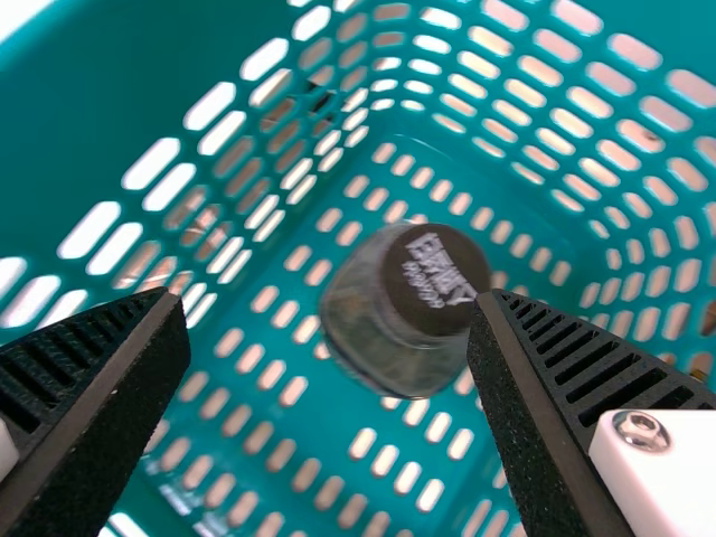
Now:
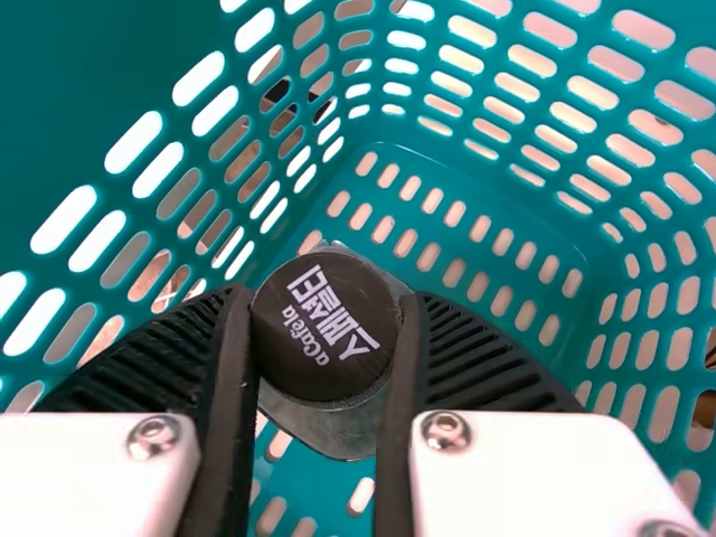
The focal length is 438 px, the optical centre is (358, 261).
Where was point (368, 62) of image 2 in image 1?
[396, 60]
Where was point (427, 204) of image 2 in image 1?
[438, 193]
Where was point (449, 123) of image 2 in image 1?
[461, 121]
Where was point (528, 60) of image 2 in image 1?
[537, 70]
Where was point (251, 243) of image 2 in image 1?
[280, 212]
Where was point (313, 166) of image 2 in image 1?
[340, 149]
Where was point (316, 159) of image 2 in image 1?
[343, 143]
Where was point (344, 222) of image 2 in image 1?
[360, 202]
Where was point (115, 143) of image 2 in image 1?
[196, 106]
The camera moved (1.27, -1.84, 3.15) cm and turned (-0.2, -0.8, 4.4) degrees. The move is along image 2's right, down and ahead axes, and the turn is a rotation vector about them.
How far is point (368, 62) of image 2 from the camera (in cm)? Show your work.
Match in image 1: (396, 60)
Lens distortion: small
Without the rotation = (396, 60) rotated by (0.2, 0.8, -4.4) degrees = (387, 55)
Disparity in x = 387 - 368 = 19 px
Pixels from centre = 387 - 358 = 29 px
Depth = (focal length × move right - pixels from centre × move ahead) / disparity = (438 × 1.27 - 29 × 3.15) / 19 = (556.26 - 91.35) / 19 = 464.91 / 19 = 24.5 cm
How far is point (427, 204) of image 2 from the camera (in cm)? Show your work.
Match in image 1: (438, 193)
Lens distortion: small
Without the rotation = (438, 193) rotated by (0.2, 0.8, -4.4) degrees = (439, 185)
Disparity in y = 185 - 204 = -19 px
Pixels from centre = 185 - 261 = -76 px
Depth = (focal length × move down - pixels from centre × move ahead) / disparity = (438 × (-1.84) - (-76) × 3.15) / (-19) = (-805.92 - (-239.4)) / (-19) = -566.52 / (-19) = 29.8 cm
